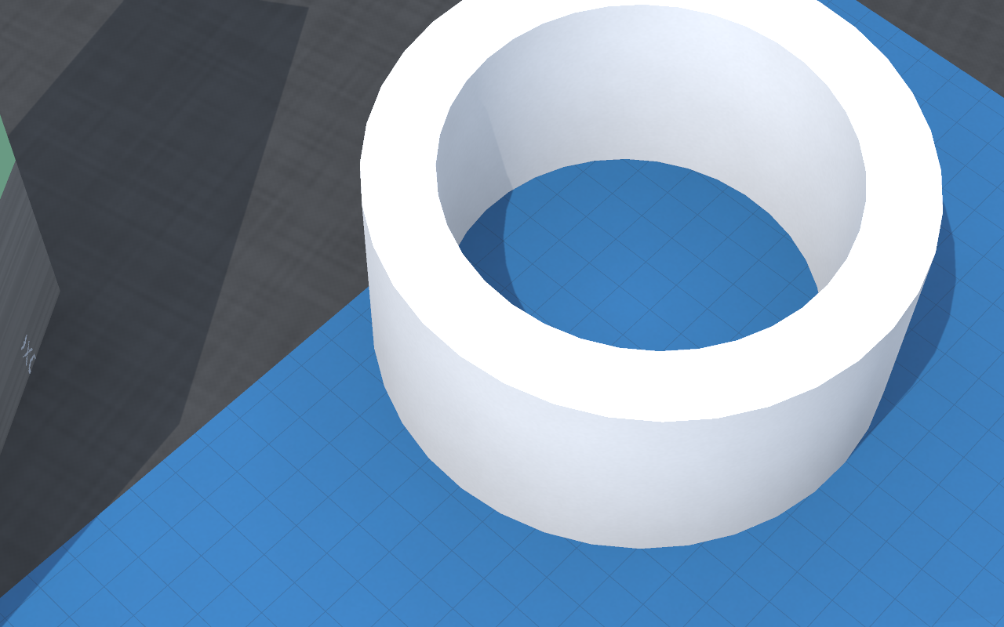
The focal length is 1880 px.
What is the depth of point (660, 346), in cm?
36.8
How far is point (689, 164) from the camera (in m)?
0.390
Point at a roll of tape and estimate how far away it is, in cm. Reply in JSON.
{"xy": [681, 104], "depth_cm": 37.5}
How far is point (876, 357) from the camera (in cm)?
31.9
